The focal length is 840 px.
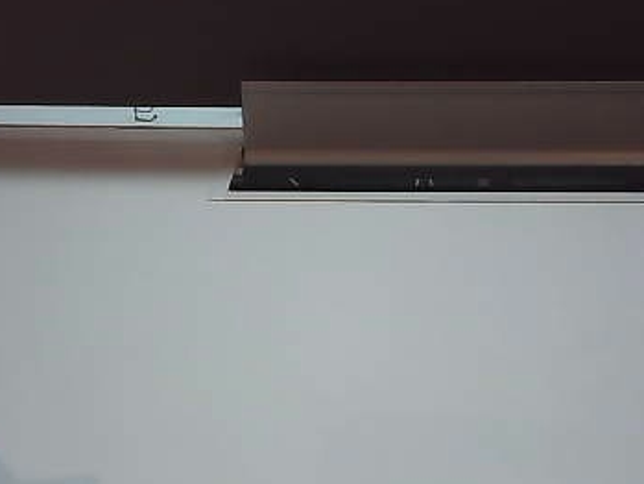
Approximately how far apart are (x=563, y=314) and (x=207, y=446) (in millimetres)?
208

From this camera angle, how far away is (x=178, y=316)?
0.45m

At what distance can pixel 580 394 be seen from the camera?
384mm

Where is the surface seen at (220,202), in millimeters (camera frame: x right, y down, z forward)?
(-71, -28, 594)

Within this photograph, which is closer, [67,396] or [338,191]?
[67,396]

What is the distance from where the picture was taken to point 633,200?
23.10 inches

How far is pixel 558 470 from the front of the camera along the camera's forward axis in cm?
33.6

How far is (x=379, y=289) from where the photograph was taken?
0.48m

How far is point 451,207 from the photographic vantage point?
1.903ft

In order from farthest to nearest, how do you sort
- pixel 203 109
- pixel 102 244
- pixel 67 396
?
pixel 203 109, pixel 102 244, pixel 67 396

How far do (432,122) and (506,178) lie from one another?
83 millimetres

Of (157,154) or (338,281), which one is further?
(157,154)

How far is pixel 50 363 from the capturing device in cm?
41.2

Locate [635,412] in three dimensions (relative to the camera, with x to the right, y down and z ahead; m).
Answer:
(0.141, 0.077, 0.370)

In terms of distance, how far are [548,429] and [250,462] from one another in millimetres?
130

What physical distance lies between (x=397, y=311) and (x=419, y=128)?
26.3 centimetres

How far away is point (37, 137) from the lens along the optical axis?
71.4 centimetres

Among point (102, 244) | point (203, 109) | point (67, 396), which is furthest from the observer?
point (203, 109)

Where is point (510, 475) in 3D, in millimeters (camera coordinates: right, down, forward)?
(77, 95, 334)

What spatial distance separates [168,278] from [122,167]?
0.630 ft

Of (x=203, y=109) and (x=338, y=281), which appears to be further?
(x=203, y=109)

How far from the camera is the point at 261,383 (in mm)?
395

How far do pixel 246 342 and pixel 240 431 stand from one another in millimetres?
72
